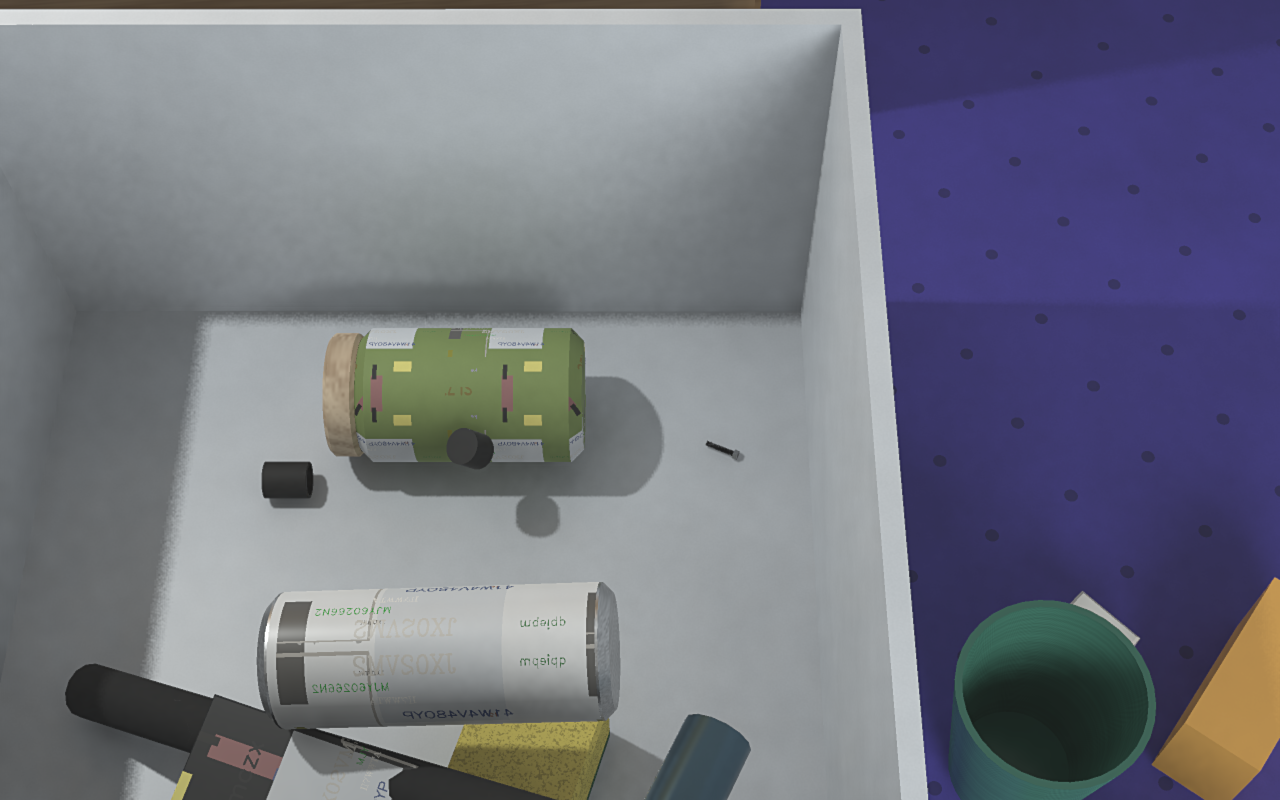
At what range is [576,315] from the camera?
0.89 m

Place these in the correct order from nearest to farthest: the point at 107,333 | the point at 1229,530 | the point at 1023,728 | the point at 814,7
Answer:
1. the point at 1023,728
2. the point at 1229,530
3. the point at 107,333
4. the point at 814,7

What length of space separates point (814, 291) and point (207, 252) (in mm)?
303

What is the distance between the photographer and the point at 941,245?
3.011ft

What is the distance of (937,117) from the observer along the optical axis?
3.160 feet

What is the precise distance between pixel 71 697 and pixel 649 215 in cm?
34.9

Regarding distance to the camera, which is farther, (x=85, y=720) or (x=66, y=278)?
(x=66, y=278)

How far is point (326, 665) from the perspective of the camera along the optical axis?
2.079 ft

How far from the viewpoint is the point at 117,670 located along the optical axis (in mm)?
768

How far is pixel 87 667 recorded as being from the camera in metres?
0.77

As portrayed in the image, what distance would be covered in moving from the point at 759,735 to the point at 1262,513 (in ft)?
0.91

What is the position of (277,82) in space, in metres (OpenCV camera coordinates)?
(-0.158, -0.139, 0.738)

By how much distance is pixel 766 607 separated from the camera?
0.81 m

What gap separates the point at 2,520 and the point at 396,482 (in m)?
0.18

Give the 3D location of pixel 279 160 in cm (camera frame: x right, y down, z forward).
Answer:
(-16.7, -11.1, 78.5)

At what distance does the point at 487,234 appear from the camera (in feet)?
2.74

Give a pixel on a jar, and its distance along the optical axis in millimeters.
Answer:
[454,390], 797 millimeters
